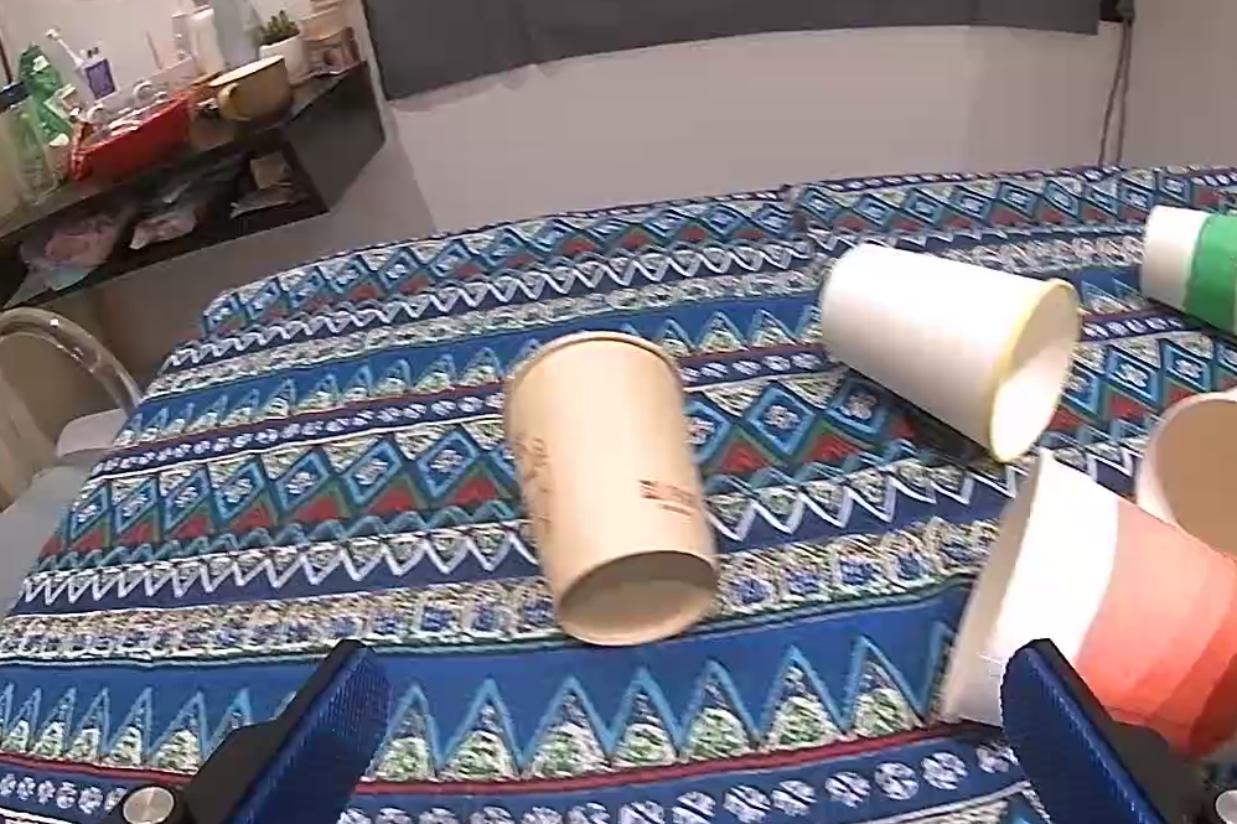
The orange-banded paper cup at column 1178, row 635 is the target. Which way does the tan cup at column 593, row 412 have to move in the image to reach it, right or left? Right.
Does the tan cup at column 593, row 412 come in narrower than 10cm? Yes.
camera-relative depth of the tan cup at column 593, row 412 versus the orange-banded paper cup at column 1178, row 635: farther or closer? Farther.
